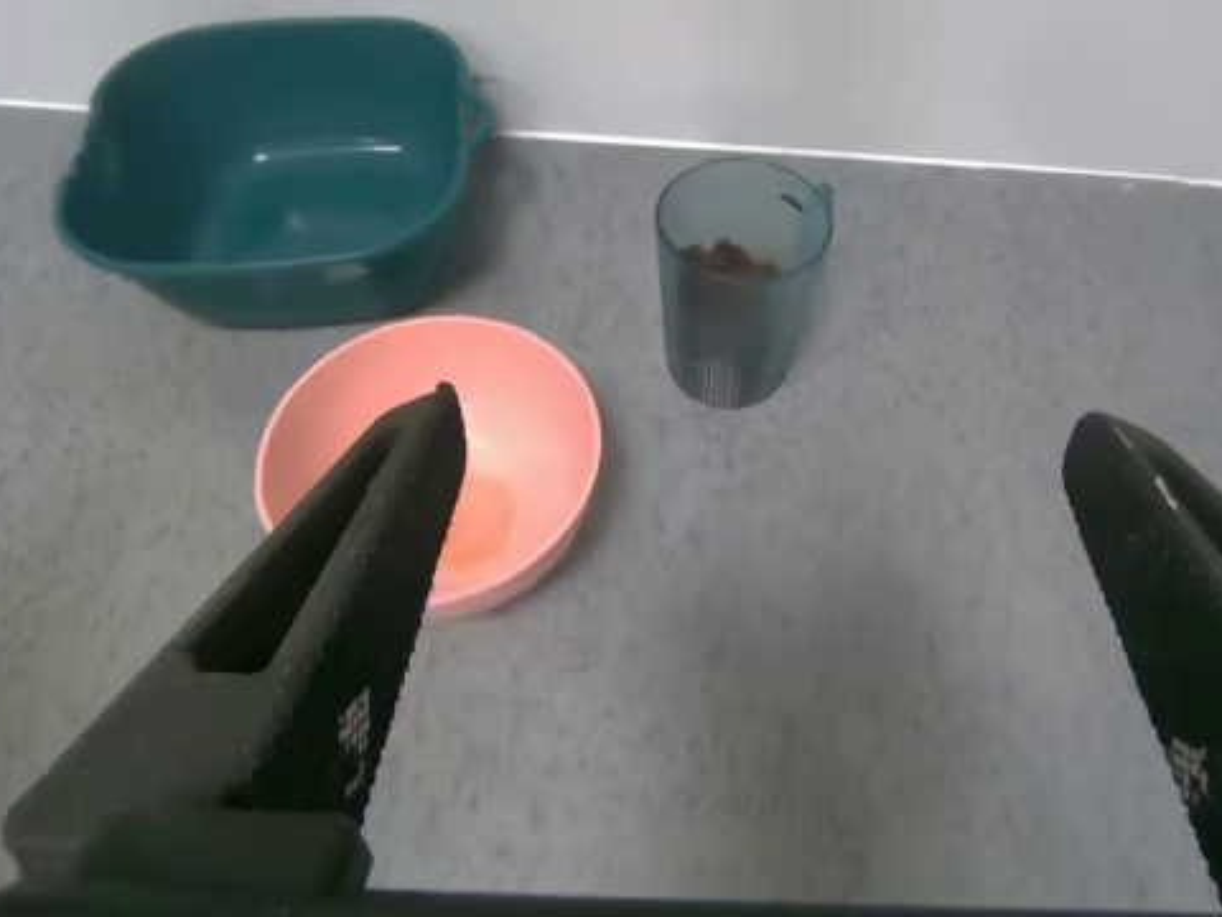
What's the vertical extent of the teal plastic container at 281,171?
8.3 centimeters
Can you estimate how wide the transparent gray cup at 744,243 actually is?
7.2 centimeters
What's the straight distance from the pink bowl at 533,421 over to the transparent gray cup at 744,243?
14.8 centimeters
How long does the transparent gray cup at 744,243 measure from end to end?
12.6 centimeters
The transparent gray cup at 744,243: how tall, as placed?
10.5 centimeters
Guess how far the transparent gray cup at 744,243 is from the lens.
44.5 centimeters
